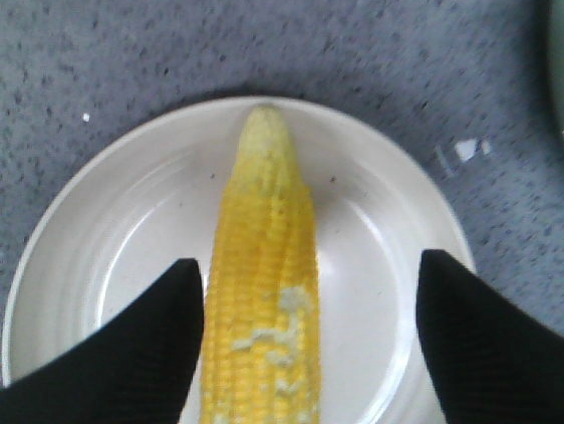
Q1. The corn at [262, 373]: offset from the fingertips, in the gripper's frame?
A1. left 1.7 centimetres, then down 6.4 centimetres, then forward 3.8 centimetres

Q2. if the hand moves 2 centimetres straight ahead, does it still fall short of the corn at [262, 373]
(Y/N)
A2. Y

